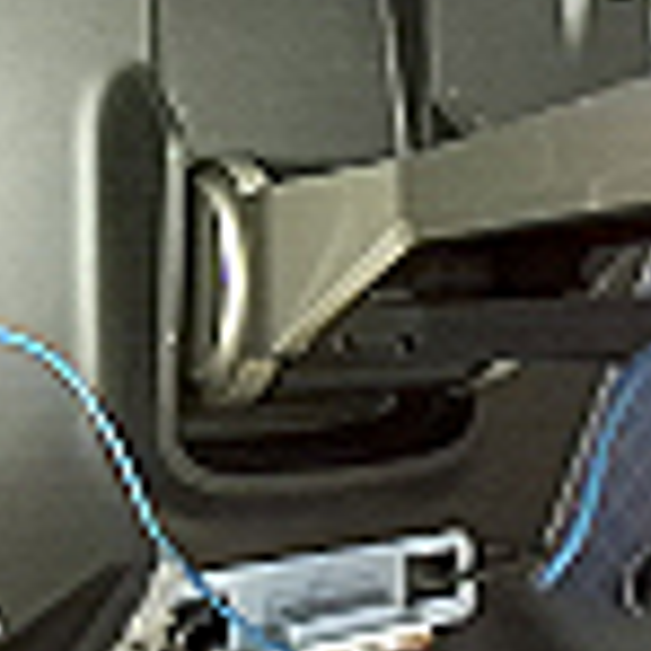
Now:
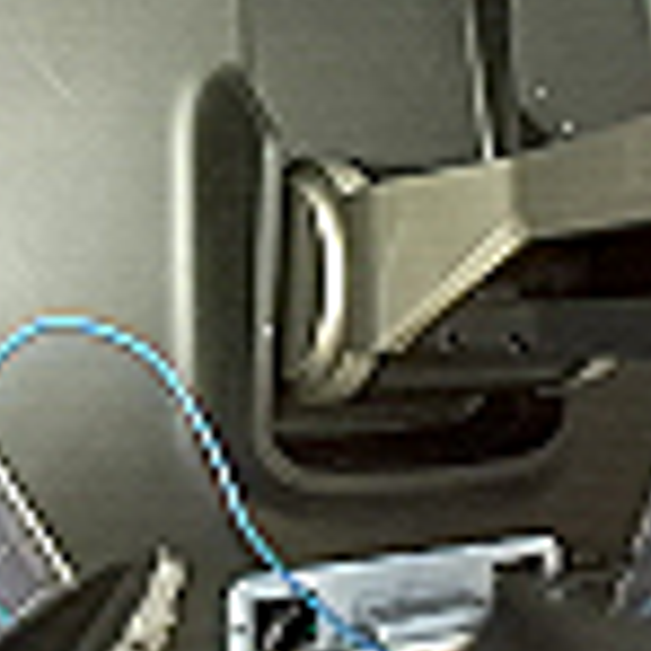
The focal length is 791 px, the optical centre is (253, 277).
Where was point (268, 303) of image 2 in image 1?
[171, 305]
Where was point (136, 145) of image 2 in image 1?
[38, 143]
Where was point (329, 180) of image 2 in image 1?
[232, 180]
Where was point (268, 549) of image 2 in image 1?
[177, 554]
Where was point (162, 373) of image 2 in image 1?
[65, 376]
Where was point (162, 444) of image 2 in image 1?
[65, 448]
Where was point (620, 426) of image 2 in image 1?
[527, 421]
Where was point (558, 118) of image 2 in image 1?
[469, 115]
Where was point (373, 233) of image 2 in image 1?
[273, 233]
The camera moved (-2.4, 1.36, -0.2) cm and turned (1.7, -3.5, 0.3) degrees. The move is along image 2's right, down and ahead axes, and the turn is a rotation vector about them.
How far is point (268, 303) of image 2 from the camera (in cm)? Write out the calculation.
Same point in image 1: (171, 305)
Lens distortion: small
With the camera's turn undone = (171, 305) rotated by (-1.7, 3.5, -0.3) degrees = (220, 329)
Parallax in x = 220 - 268 = -48 px
Pixels from centre = 220 - 253 = -33 px
Depth = (focal length * move right - pixels from centre * move ahead) / parallax = (791 * (-2.4) - (-33) * (-0.2)) / (-48) = (-1898.4 - 6.6) / (-48) = -1905 / (-48) = 39.7 cm
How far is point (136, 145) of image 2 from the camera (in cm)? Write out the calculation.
Same point in image 1: (38, 143)
Lens distortion: small
With the camera's turn undone = (38, 143) rotated by (-1.7, 3.5, -0.3) degrees = (89, 170)
Parallax in x = 89 - 136 = -47 px
Pixels from centre = 89 - 253 = -164 px
Depth = (focal length * move right - pixels from centre * move ahead) / parallax = (791 * (-2.4) - (-164) * (-0.2)) / (-47) = (-1898.4 - 32.8) / (-47) = -1931.2 / (-47) = 41.1 cm
